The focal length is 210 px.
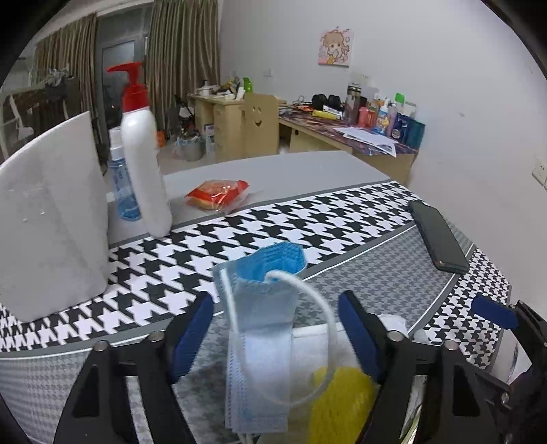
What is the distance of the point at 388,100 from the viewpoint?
2.645ft

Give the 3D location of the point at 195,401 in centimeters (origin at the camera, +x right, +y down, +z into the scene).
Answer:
(-5.7, 11.6, 10.8)

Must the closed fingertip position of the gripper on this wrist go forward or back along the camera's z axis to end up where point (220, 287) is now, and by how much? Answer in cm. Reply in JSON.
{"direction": "back", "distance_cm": 3.6}

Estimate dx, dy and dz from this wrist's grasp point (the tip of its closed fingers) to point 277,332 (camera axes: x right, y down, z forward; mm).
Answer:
(2, 37, 19)

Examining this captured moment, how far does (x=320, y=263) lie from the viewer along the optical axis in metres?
0.216

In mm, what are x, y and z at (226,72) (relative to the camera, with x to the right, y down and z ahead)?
(-733, -2487, 2390)

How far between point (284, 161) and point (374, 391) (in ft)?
1.343

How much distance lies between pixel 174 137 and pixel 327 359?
11.231 ft

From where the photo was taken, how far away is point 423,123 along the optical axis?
0.739 metres

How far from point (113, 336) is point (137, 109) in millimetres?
209

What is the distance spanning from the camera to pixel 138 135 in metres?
0.146

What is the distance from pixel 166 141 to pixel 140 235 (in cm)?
329.2

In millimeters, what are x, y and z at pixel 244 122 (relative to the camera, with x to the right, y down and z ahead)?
(-194, -728, 1173)

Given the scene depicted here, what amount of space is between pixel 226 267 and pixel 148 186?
154mm

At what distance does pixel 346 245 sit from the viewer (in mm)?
240

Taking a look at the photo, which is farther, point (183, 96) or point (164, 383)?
point (183, 96)

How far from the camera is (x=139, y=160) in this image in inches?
6.29

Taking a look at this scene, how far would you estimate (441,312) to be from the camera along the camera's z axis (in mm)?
172

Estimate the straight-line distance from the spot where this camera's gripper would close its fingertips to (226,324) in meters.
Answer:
0.061

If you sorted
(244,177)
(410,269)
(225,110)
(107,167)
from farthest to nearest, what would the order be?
(107,167) > (225,110) > (244,177) > (410,269)

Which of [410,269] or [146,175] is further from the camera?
[410,269]

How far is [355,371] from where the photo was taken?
11.0 centimetres

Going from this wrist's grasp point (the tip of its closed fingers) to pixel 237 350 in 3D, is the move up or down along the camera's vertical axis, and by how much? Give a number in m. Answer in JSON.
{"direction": "down", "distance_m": 0.048}

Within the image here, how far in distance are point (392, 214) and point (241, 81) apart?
2746 millimetres

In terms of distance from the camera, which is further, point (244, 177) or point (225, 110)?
point (225, 110)

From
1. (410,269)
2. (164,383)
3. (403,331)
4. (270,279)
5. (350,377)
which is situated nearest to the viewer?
(164,383)

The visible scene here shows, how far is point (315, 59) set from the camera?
3.671 ft
